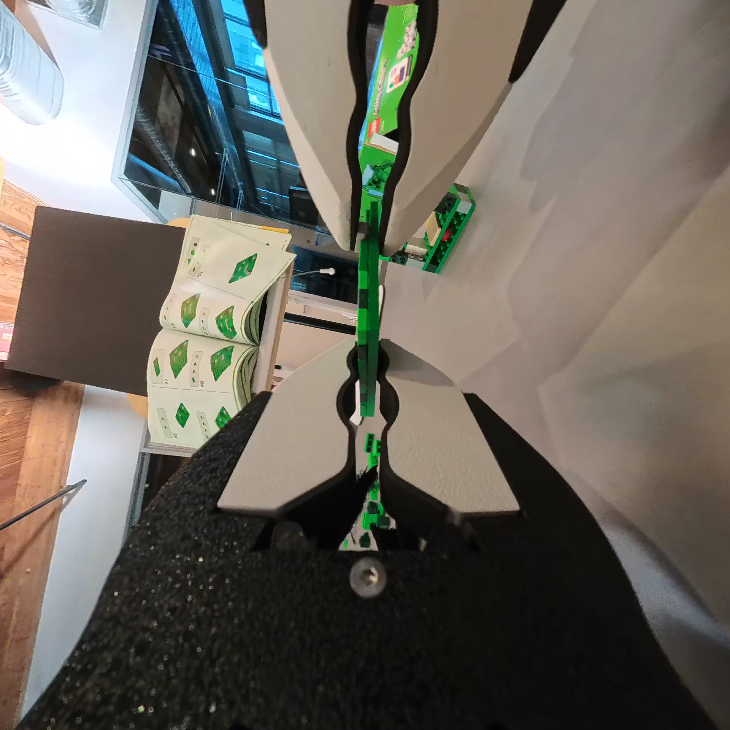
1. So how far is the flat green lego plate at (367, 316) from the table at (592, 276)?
~10.0 centimeters
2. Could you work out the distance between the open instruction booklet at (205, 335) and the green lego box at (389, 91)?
~41.5 centimeters
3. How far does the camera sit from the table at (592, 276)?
~12.4 centimeters
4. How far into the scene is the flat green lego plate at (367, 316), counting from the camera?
~9.0 centimeters
